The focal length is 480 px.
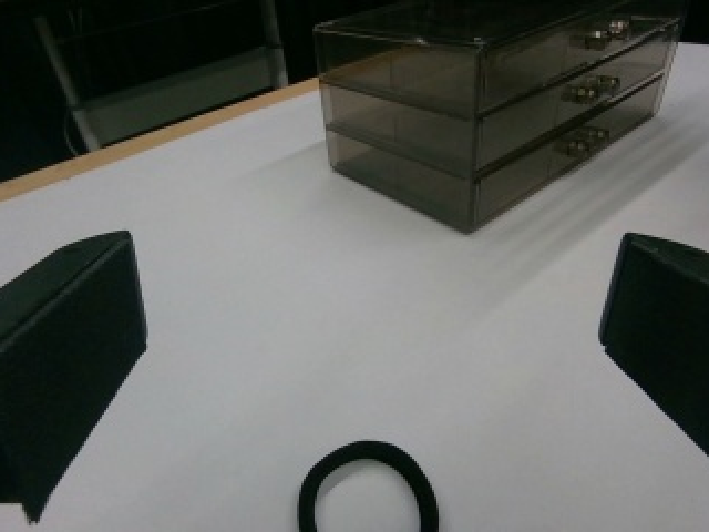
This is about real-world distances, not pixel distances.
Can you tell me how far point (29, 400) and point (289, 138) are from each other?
39.7 centimetres

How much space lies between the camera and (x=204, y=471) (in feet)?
0.594

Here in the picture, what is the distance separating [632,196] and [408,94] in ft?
0.518

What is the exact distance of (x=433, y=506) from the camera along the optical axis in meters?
0.160

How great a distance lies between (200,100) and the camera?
6.081 feet

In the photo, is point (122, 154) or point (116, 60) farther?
point (116, 60)

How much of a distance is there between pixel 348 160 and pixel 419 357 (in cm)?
17.7

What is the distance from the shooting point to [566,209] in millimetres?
301

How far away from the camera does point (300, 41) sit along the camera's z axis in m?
2.058

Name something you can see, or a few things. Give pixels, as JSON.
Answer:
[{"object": "hair tie", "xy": [368, 504]}]

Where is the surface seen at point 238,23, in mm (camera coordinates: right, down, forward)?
(-499, -1040, 2037)

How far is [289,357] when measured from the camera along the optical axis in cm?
22.3

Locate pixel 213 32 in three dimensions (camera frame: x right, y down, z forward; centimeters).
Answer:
(-59.1, -98.1, 199.0)

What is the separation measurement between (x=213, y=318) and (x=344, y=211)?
118 millimetres

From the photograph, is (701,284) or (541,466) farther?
(541,466)

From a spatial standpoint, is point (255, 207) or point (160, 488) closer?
point (160, 488)

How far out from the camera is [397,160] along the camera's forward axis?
0.305 m

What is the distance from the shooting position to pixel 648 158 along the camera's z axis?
344 millimetres
